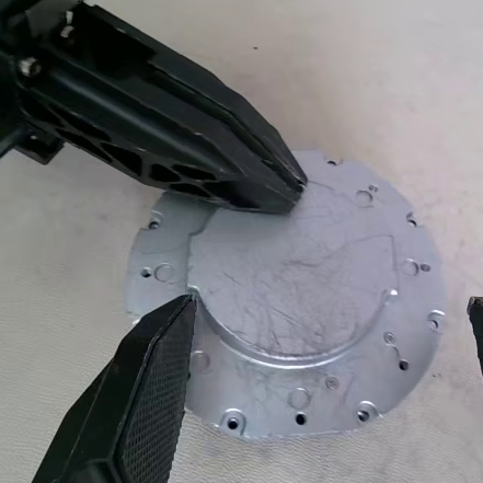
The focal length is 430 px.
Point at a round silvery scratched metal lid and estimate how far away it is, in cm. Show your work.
Pixel: (323, 297)
Endpoints: (261, 214), (331, 432)
Size in pixels = sqrt((331 - 261)**2 + (432 - 214)**2) = 229 px
Physical size ~ 6.2 cm
Depth = focal length * physical size / size in pixels = 430 * 6.2 / 229 = 11.6 cm
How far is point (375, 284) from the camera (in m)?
0.119
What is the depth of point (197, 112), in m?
0.107
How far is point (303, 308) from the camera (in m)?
0.114
